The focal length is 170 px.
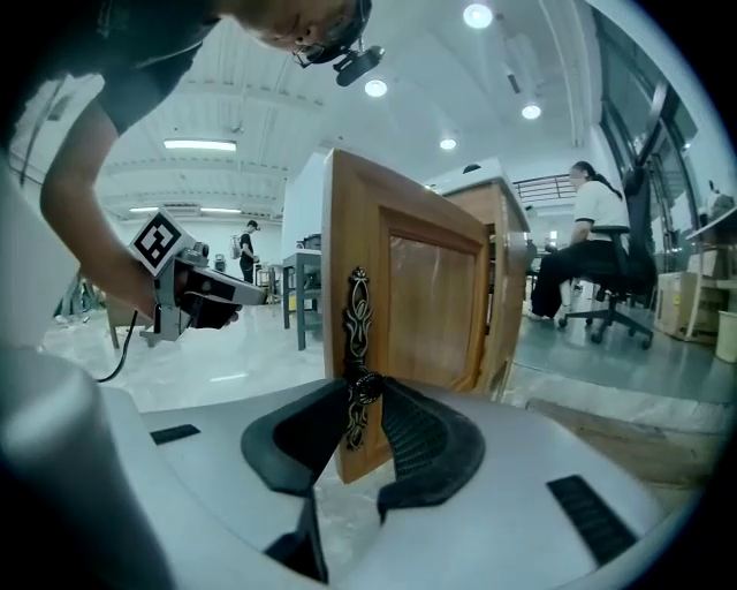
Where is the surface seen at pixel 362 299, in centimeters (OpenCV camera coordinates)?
(-0.4, 0.6, 11.5)

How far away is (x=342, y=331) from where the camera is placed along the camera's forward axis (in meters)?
0.109

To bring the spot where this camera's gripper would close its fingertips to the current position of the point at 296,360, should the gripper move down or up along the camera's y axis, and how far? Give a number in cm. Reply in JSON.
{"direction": "down", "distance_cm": 43.6}

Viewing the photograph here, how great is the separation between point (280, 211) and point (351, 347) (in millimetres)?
5658

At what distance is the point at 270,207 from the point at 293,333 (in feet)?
14.599

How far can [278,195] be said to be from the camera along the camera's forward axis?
4122mm

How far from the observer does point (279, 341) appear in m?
1.419

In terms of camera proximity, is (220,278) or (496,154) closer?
(220,278)

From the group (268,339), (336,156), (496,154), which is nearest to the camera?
(336,156)

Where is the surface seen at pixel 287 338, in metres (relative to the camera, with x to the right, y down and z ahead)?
(-0.750, 0.453, 1.510)

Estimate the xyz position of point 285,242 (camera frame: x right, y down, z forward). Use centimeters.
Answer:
(-155.9, -88.8, 304.6)

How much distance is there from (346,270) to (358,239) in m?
0.023

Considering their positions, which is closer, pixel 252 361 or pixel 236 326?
pixel 252 361

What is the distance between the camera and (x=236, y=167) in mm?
2533

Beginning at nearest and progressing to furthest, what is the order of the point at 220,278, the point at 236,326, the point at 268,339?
the point at 220,278 → the point at 268,339 → the point at 236,326

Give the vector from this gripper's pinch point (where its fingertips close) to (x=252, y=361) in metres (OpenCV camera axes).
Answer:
(-0.793, 0.445, 0.928)

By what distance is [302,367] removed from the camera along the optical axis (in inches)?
40.51

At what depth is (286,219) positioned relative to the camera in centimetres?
302.3

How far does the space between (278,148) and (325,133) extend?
3.633 feet

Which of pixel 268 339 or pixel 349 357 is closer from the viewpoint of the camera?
pixel 349 357

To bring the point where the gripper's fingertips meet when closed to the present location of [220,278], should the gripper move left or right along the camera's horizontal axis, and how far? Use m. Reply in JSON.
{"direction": "left", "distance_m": 0.174}

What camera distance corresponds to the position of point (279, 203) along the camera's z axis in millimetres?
4379

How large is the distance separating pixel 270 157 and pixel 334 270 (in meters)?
4.008

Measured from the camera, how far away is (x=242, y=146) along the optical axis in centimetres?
213.3

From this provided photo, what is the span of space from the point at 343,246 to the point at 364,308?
1.71 inches

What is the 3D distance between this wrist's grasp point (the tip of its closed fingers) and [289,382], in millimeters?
975

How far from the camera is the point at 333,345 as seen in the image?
0.354 feet
